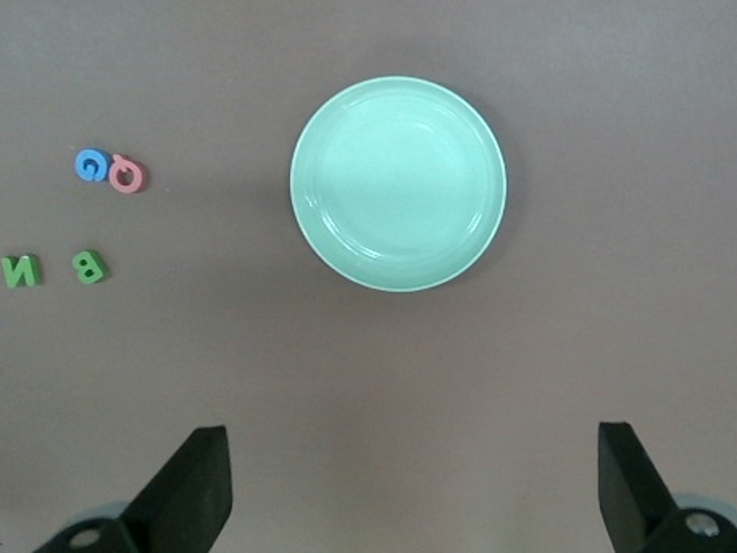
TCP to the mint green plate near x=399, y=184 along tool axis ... 43.5 centimeters
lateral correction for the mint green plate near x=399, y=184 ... Left: 3.8 centimeters
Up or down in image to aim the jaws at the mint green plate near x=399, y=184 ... Up
